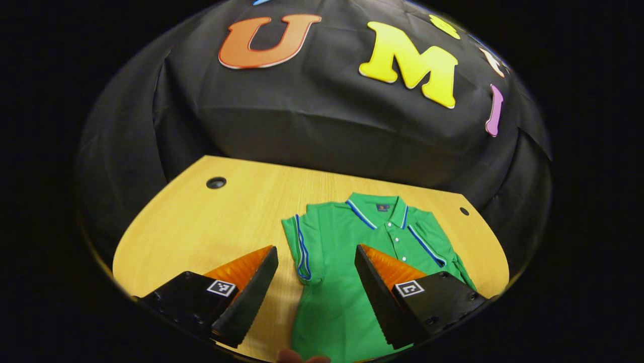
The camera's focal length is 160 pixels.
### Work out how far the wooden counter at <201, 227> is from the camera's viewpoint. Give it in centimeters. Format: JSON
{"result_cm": 21.3}

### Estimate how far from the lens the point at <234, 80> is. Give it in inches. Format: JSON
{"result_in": 11.8}

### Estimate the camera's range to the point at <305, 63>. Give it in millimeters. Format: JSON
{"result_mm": 296}

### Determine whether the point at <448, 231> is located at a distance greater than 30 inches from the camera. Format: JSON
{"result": false}

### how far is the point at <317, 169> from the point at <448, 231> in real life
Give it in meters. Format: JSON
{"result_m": 0.433}

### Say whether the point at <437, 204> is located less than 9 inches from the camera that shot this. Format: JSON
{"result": false}

